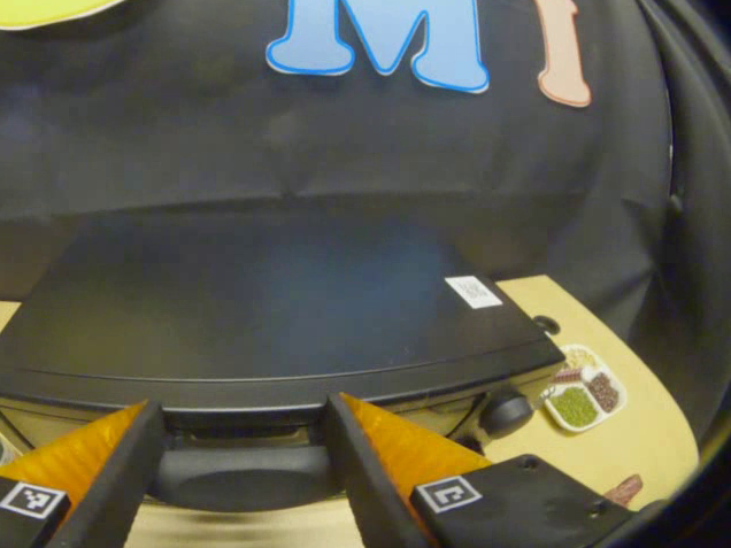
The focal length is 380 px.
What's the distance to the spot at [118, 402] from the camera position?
12.1 centimeters
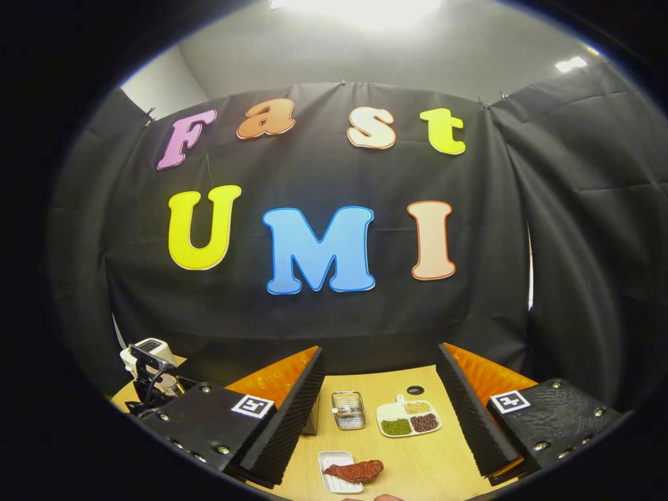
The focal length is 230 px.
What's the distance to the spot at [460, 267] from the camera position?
66.6 centimeters
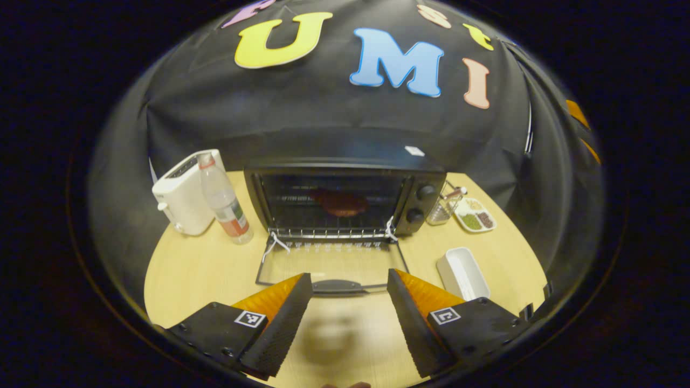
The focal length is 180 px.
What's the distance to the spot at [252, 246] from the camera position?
33.5 centimeters
